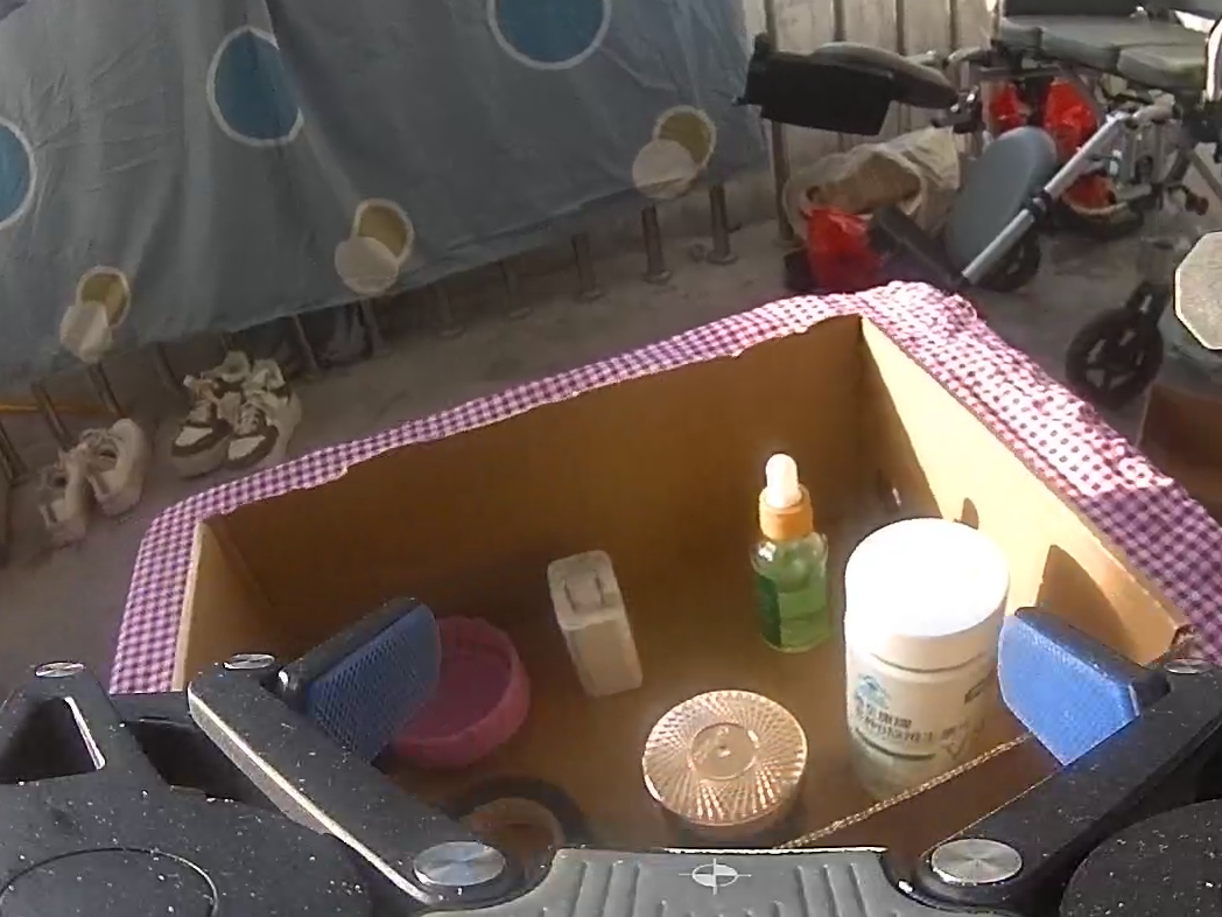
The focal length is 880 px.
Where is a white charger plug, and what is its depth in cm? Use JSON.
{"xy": [596, 623], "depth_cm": 32.0}
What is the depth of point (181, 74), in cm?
113.2
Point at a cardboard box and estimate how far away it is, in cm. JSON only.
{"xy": [598, 453], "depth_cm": 36.1}
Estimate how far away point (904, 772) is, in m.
0.264
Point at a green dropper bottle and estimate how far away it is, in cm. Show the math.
Location: (788, 569)
Endpoints: (750, 554), (827, 551)
Span in pixels = sqrt((827 - 750)^2 + (554 - 551)^2) = 77 px
Real span ≈ 2.9 cm
Depth = focal length * real span / span in pixels = 880 * 2.9 / 77 = 33.1 cm
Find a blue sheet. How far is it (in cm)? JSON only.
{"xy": [308, 102], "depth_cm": 124.3}
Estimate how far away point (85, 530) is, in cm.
118.1
